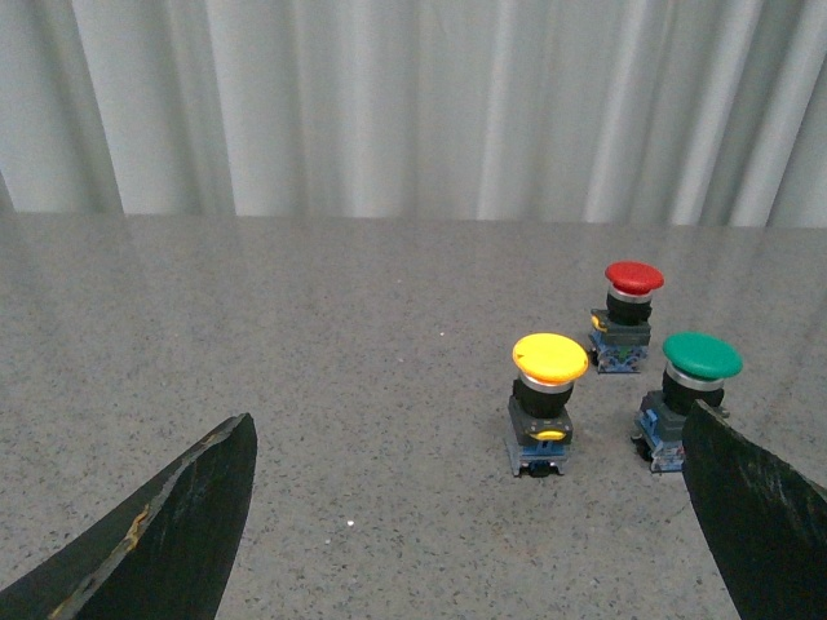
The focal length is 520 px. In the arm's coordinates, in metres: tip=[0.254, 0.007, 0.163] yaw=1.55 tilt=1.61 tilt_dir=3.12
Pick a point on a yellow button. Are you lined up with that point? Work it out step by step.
Yellow button: at (543, 407)
Spot straight below the gripper: below the picture
Error right in the picture ≈ 0.063 m
Error up in the picture ≈ 0.139 m
Picture right, in the arm's axes = (cos(yaw), sin(yaw)) = (cos(1.55), sin(1.55)) = (0.021, 1.000)
Picture up, in the arm's axes = (-sin(yaw), cos(yaw)) = (-1.000, 0.021)
Move = error right × picture right + error up × picture up = 0.063 × (0.021, 1.000) + 0.139 × (-1.000, 0.021) = (-0.138, 0.066) m
Goal = tip + move = (0.254, 0.007) + (-0.138, 0.066) = (0.116, 0.073) m
Length of the move = √((-0.138)² + 0.066²) = 0.153 m
Lined up (within 0.02 m)? 0.153 ≥ 0.02, so no
